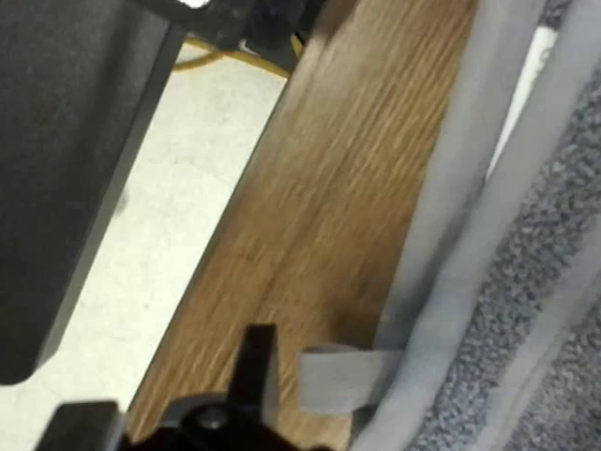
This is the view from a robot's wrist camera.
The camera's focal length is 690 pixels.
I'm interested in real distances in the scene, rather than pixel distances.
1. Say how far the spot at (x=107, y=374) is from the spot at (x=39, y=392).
13.7 centimetres.
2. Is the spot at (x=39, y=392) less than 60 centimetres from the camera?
No.
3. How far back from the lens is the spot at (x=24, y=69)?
21.3 centimetres.
